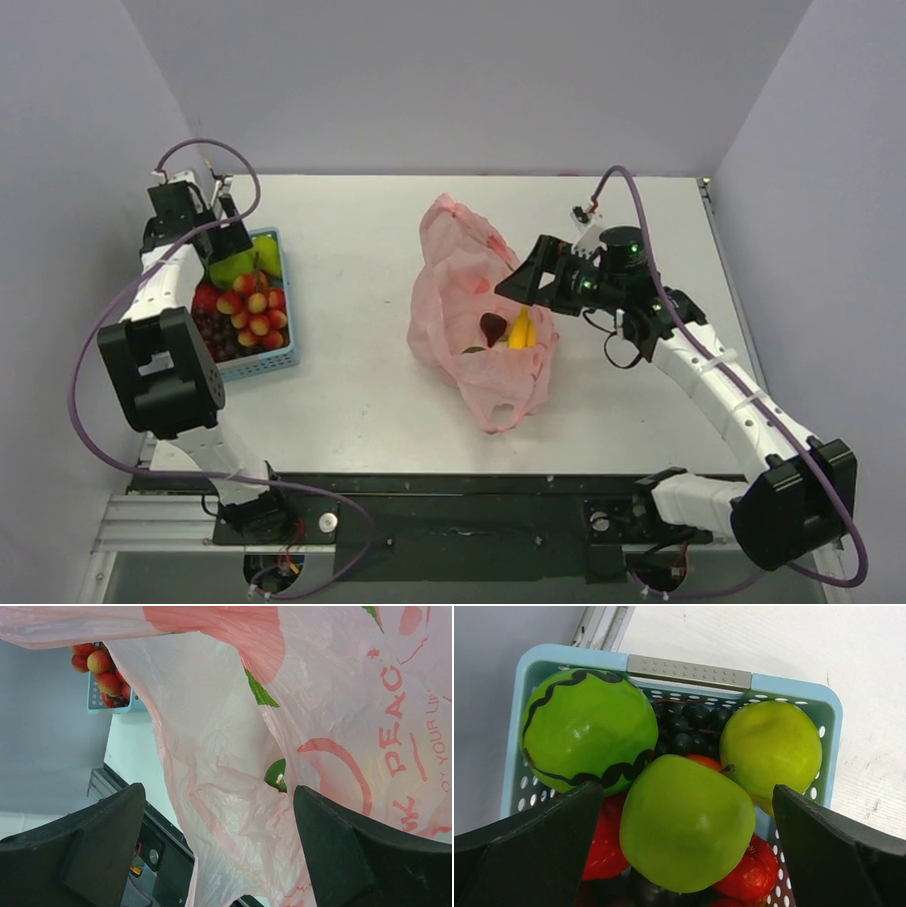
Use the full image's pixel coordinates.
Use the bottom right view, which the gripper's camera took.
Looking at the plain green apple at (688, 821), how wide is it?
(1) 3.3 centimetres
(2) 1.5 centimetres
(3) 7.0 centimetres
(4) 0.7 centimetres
(3) 7.0 centimetres

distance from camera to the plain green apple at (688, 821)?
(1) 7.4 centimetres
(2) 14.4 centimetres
(2) 14.4 centimetres

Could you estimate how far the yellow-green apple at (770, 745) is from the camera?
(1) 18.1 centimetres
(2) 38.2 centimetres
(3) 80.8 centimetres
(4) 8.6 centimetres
(1) 18.1 centimetres

